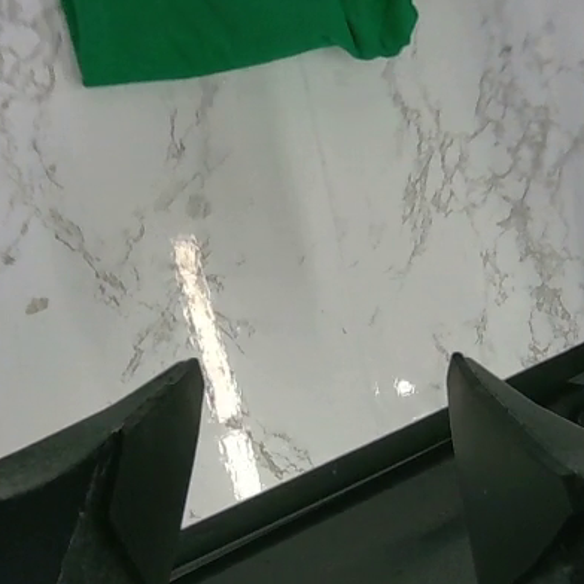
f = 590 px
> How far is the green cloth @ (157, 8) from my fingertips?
~8.7 inches
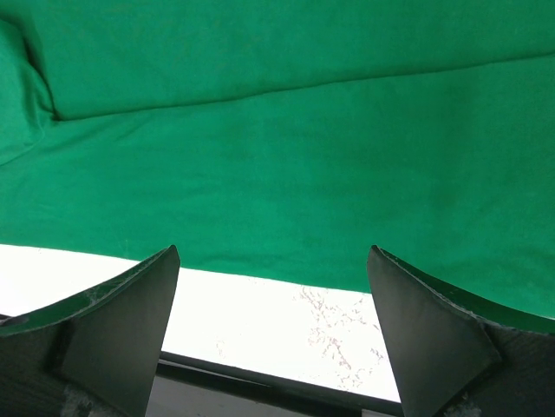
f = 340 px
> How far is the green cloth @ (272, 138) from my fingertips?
~4.0 inches
